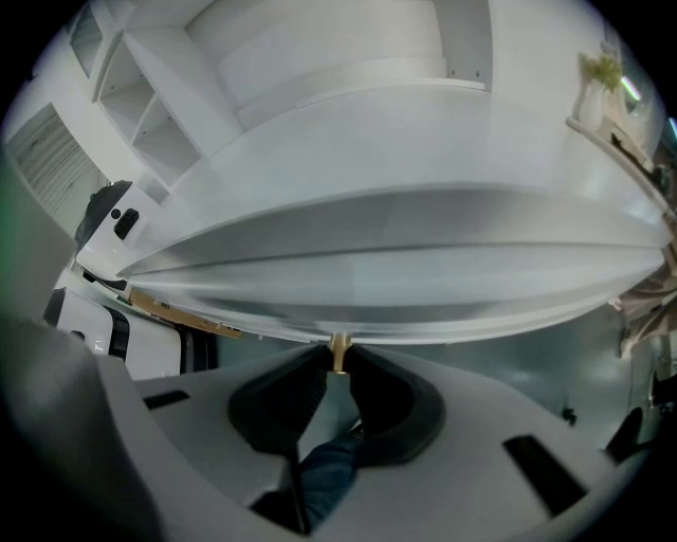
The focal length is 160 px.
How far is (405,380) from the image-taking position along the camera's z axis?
0.058 m

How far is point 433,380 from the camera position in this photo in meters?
0.056
